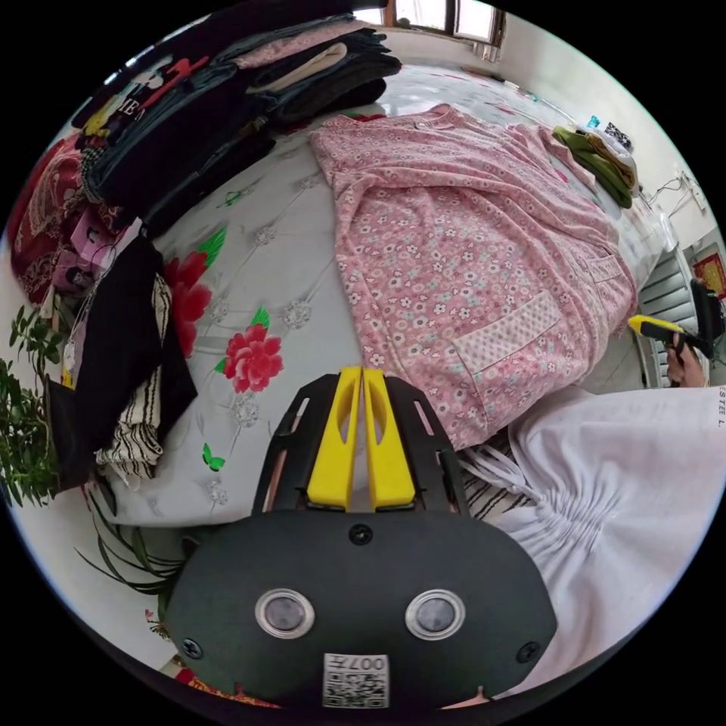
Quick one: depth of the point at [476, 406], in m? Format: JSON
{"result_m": 0.216}
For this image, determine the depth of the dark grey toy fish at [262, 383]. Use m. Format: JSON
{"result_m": null}
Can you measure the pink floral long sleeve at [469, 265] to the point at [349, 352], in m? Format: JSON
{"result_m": 0.183}
